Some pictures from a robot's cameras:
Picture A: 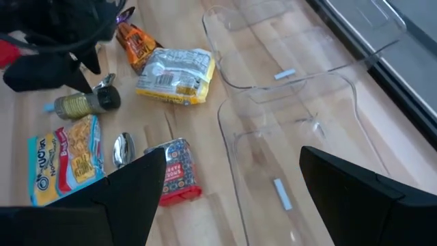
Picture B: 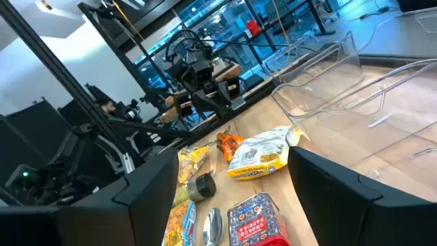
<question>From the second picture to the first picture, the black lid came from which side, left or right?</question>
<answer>right</answer>
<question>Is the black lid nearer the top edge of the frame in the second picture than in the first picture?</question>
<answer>no</answer>
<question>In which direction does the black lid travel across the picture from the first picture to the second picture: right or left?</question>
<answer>right</answer>
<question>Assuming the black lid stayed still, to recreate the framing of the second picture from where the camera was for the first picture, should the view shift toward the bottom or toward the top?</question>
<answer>toward the top</answer>
